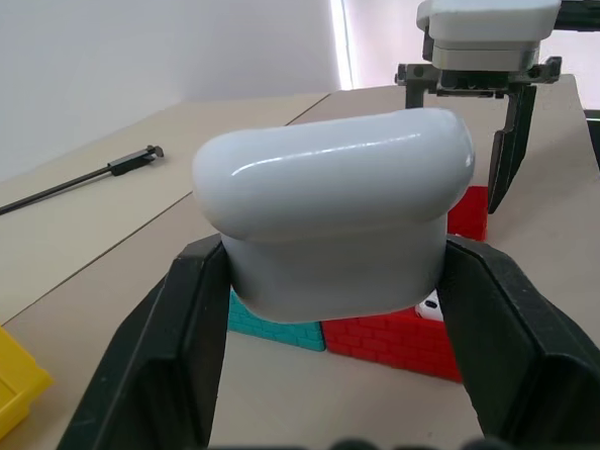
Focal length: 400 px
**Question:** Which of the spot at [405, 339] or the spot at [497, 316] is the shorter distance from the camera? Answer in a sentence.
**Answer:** That's the spot at [497, 316].

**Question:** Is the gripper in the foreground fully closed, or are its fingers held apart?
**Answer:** The gripper is partly open, with its fingers held apart around a glossy white object.

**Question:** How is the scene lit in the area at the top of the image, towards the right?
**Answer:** The area at the upper right is brightly lit, with a pale glow behind the robotic equipment.

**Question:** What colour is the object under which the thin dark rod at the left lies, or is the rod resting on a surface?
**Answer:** The thin dark rod is resting on a pale beige surface.

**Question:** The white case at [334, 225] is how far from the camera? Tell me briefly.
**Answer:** 3 in.

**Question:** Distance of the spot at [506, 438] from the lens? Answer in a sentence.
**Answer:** That's 3 in.

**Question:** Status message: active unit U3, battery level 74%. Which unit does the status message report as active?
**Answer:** The status message reports U3 as the active unit.

